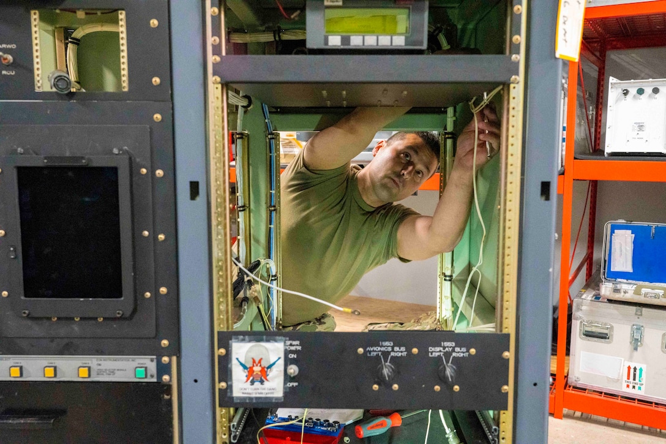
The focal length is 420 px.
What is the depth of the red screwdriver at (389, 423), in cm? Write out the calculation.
Edges: (354, 431), (426, 410)
True size parallel to the image plane ≈ 18.3 cm
Size in pixels = √((426 - 354)² + (431 - 410)²) = 75 px
Distance = focal length × true size / size in pixels = 420 × 18.3 / 75 = 102.5 cm
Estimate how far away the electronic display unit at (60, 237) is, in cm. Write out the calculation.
Edges: (67, 156), (67, 317)
True size parallel to the image plane ≈ 30.0 cm
Size in pixels = 317 - 156 = 161 px
Distance = focal length × true size / size in pixels = 420 × 30.0 / 161 = 78.3 cm
